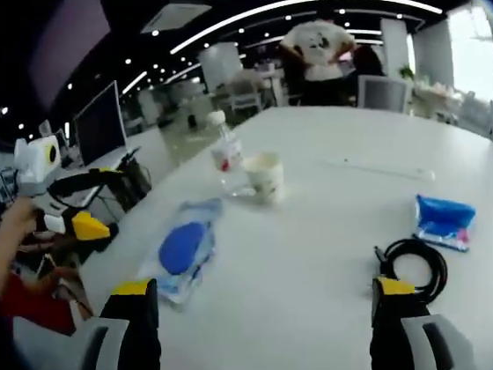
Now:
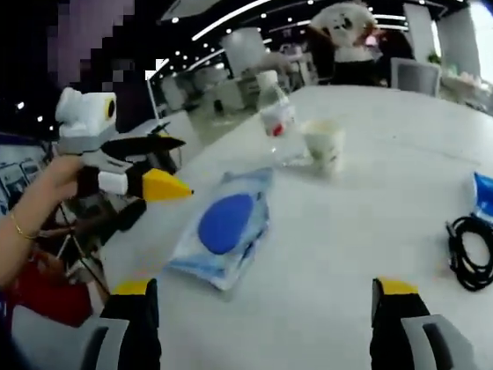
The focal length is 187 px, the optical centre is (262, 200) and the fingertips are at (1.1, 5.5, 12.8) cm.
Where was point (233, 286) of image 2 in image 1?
[186, 301]
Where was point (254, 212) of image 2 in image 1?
[204, 239]
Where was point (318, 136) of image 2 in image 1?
[256, 173]
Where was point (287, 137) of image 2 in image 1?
[234, 171]
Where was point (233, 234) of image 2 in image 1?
[188, 257]
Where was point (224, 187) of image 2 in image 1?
[180, 215]
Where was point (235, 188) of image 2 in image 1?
[190, 217]
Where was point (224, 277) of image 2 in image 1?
[178, 293]
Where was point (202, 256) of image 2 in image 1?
[162, 276]
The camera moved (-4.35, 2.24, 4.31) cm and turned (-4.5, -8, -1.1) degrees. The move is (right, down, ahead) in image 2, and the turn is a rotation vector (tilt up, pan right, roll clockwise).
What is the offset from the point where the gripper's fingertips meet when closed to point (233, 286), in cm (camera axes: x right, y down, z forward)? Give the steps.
Match in image 1: (186, 301)
Lens distortion: too large to triangulate
Depth by eye ≈ 19.4 cm
Right of the camera ≈ -3.3 cm
Down from the camera ≈ 9.8 cm
From the fingertips = (right, down, depth) - fingertips = (-3.3, 9.8, 19.4) - (1.1, 5.5, 12.8) = (-4.4, 4.3, 6.6) cm
Is that point where the fingertips would close? no
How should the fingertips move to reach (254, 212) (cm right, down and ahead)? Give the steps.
Match in image 1: (204, 239)
Lens distortion: too large to triangulate
Depth by eye ≈ 26.5 cm
Right of the camera = (x - centre x) × depth / focal length = (254 - 262) × 26.5 / 187 = -1.1 cm
Down from the camera = (y - centre y) × depth / focal length = (212 - 200) × 26.5 / 187 = 1.7 cm
From the fingertips = (right, down, depth) - fingertips = (-1.1, 1.7, 26.5) - (1.1, 5.5, 12.8) = (-2.2, -3.8, 13.7) cm
Is that point where the fingertips would close? no
